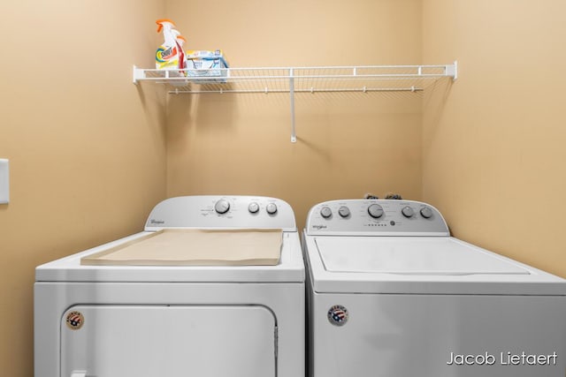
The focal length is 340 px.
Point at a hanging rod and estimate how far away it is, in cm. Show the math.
Location: (287, 90)
Edge pixels: (167, 92), (422, 88)
Size in pixels = sqrt((422 - 167)^2 + (92 - 88)^2) = 255 px
True size: about 131.0 cm
Depth = focal length * true size / size in pixels = 340 * 131.0 / 255 = 174.7 cm
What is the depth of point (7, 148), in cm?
93.0
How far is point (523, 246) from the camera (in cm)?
103.7
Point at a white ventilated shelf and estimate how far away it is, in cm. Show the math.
Location: (298, 80)
Edge pixels: (133, 80), (455, 78)
Size in pixels = sqrt((455 - 133)^2 + (80 - 78)^2) = 322 px
True size: about 162.9 cm
Depth = focal length * true size / size in pixels = 340 * 162.9 / 322 = 172.0 cm
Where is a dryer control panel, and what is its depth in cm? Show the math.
Location: (221, 213)
Edge pixels: (150, 213), (294, 213)
Size in pixels = 294 - 150 = 144 px
True size: about 63.2 cm
Depth = focal length * true size / size in pixels = 340 * 63.2 / 144 = 149.2 cm
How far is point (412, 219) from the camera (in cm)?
144.2
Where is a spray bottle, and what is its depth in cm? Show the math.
Location: (167, 46)
Edge pixels: (165, 18), (168, 69)
Size in pixels = sqrt((168 - 165)^2 + (69 - 18)^2) = 51 px
True size: about 22.4 cm
Depth = focal length * true size / size in pixels = 340 * 22.4 / 51 = 149.3 cm
